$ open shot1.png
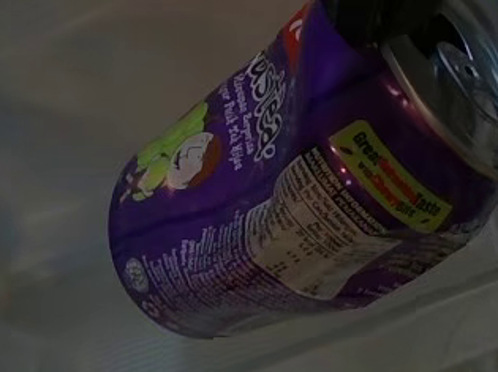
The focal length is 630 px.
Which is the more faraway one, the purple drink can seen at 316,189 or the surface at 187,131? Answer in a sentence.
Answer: Seen from the camera, of the purple drink can seen at 316,189 and the surface at 187,131 the further one is the surface at 187,131.
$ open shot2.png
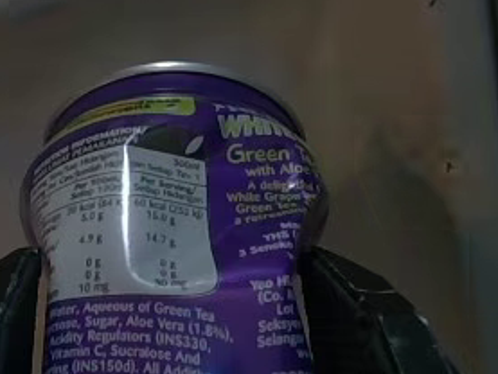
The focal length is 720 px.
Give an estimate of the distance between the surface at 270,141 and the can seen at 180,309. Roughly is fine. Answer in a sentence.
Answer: distance from the surface at 270,141 to the can seen at 180,309 is roughly 3 centimetres
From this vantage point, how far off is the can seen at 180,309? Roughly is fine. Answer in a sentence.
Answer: In camera coordinates, the can seen at 180,309 has a depth of 9 centimetres.
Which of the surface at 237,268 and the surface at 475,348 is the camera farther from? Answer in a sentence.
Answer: Out of the surface at 237,268 and the surface at 475,348, the one further from the camera is the surface at 475,348.
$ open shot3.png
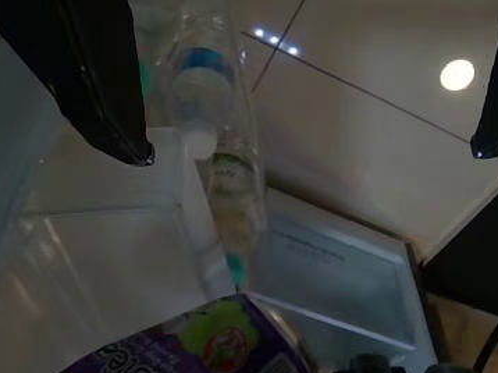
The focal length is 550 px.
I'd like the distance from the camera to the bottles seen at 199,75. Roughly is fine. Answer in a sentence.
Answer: The estimated depth of the bottles seen at 199,75 from the camera is 44 centimetres.
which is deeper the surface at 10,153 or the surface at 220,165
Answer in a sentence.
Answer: Of the surface at 10,153 and the surface at 220,165, the more remote from the camera is the surface at 220,165.
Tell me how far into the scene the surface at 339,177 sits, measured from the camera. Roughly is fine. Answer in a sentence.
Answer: The camera depth at the surface at 339,177 is 92 centimetres.
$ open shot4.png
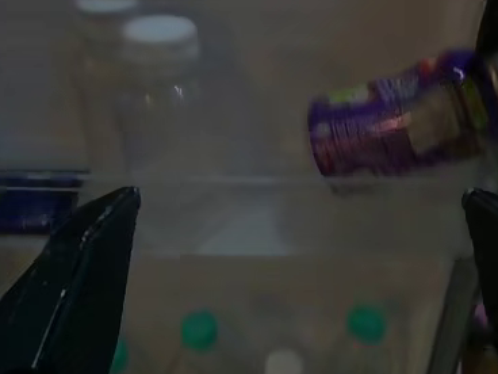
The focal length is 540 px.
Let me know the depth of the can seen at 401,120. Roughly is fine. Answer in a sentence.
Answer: The distance from the camera to the can seen at 401,120 is 26 centimetres.
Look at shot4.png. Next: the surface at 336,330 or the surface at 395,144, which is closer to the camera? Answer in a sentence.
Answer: Between the surface at 395,144 and the surface at 336,330, the nearer to the camera turns out to be the surface at 395,144.
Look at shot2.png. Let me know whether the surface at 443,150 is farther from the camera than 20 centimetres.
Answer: no
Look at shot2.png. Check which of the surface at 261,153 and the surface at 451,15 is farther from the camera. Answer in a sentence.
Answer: Measured from the camera, the farther of the surface at 261,153 and the surface at 451,15 is the surface at 451,15.
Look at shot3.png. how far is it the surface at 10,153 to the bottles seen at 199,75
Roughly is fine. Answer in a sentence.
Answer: distance from the surface at 10,153 to the bottles seen at 199,75 is roughly 23 centimetres
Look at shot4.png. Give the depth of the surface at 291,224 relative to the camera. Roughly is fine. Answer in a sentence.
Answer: The estimated depth of the surface at 291,224 from the camera is 31 centimetres.
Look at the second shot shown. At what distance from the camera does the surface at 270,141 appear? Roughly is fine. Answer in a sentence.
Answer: The camera depth at the surface at 270,141 is 11 centimetres.
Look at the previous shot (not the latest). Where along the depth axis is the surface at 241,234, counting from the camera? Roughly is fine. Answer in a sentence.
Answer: The z-distance from the camera to the surface at 241,234 is 54 centimetres.
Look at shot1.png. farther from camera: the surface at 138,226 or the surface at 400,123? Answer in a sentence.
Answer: Of the surface at 138,226 and the surface at 400,123, the more remote from the camera is the surface at 138,226.
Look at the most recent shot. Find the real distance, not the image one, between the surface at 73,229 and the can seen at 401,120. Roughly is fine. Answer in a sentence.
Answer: The vector from the surface at 73,229 to the can seen at 401,120 has a length of 21 centimetres.
